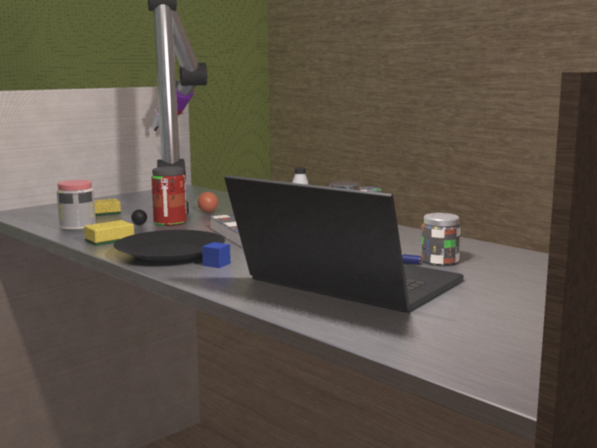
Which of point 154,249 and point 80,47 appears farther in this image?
point 80,47

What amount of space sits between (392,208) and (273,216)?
0.243 metres

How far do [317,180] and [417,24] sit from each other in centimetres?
147.4

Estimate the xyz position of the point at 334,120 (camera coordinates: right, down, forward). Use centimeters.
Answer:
(26.5, -75.7, 524.8)

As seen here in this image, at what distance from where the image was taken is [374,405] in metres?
2.754

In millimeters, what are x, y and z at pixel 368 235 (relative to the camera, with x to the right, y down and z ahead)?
(110, 18, 1126)

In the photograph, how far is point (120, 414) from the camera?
7.815 ft

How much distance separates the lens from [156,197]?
5.863ft

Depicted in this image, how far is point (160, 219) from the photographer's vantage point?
1.795 metres

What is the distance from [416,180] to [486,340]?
3.728 m

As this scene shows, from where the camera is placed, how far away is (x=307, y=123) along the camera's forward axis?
18.037 feet

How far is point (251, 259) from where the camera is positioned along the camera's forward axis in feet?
4.341

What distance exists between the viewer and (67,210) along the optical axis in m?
1.737

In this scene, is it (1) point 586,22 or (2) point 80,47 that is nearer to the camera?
(1) point 586,22

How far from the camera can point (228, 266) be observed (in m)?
1.437

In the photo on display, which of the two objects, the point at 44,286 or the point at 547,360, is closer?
the point at 547,360

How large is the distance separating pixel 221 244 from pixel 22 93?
3.002 ft
